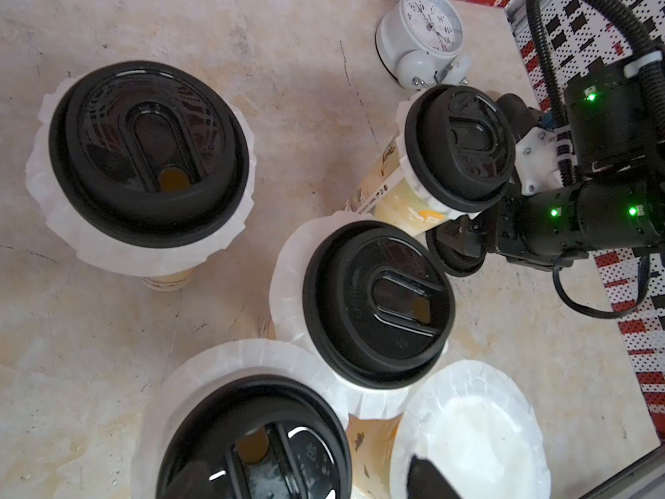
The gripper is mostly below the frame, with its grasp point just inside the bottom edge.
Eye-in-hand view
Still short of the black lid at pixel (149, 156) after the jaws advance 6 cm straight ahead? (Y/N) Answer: Y.
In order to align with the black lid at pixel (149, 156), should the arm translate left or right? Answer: left
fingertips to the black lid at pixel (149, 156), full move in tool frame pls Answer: 7.1 cm to the left / 6.2 cm up / 10.5 cm forward.
